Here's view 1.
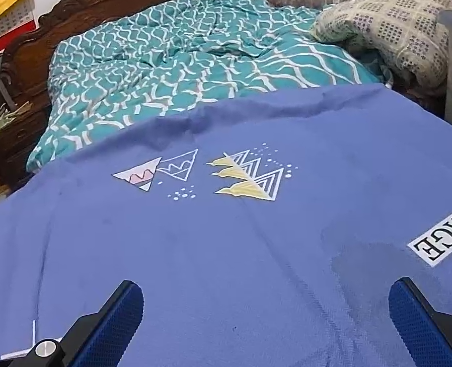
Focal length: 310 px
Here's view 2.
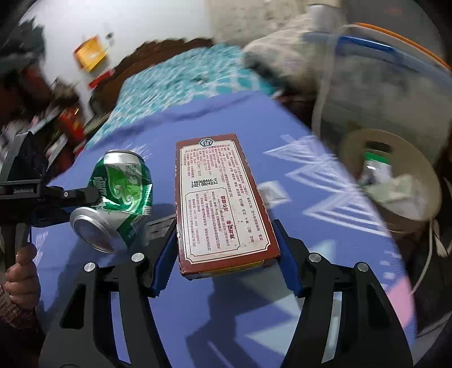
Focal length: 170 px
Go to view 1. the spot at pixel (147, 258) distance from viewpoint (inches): 12
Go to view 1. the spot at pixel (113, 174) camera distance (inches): 20
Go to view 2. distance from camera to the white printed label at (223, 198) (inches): 4
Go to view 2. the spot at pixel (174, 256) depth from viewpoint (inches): 4
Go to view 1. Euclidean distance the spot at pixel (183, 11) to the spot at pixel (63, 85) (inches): 43
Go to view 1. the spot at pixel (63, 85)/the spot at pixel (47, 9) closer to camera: spot at pixel (63, 85)
